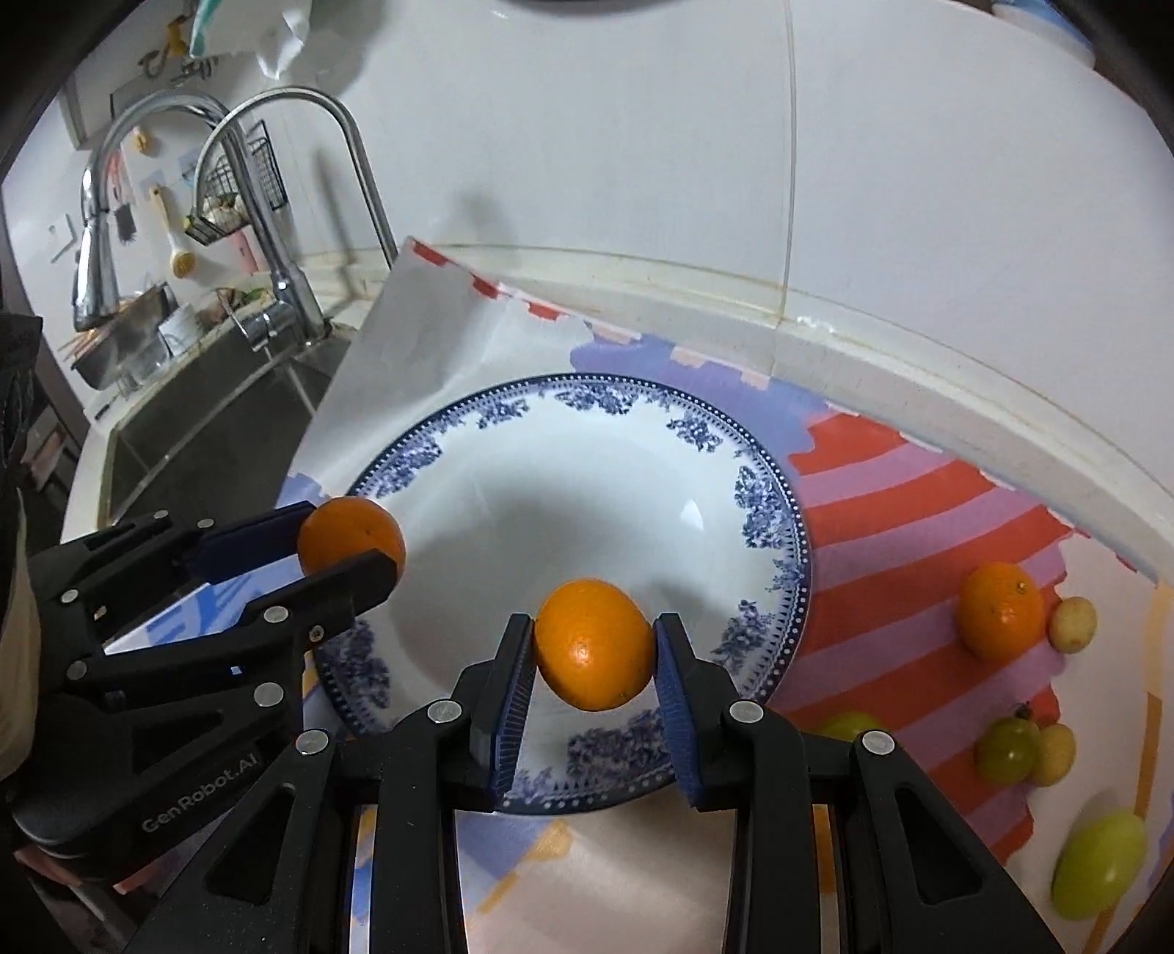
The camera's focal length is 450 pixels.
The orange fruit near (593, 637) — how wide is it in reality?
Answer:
0.029 m wide.
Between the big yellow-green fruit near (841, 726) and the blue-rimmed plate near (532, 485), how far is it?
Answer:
roughly 0.169 m
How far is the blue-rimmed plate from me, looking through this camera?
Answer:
Roughly 0.217 m.
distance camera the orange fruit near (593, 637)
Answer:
I'd say 0.103 m.
